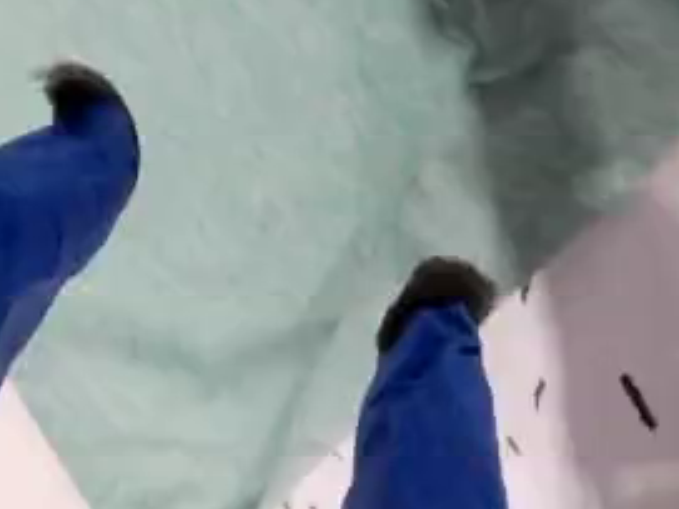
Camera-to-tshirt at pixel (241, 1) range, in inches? about 11.8 in
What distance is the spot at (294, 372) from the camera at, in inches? about 13.4 in
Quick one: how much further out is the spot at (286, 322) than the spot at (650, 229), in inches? about 1.8 in
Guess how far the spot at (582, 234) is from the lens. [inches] about 11.5 in
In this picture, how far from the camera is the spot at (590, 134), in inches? about 11.1 in
